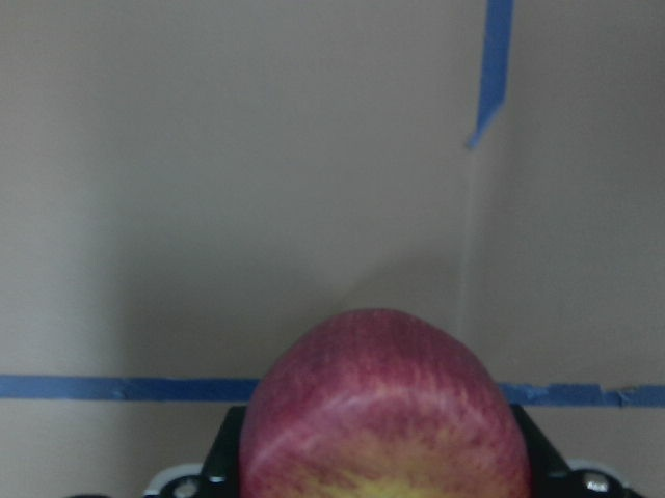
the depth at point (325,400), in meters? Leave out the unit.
0.121
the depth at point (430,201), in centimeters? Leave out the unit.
16.7
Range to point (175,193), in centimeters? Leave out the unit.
16.4
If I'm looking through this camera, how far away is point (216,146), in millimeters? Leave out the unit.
163
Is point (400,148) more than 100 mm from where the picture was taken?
yes
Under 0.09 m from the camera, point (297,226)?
no
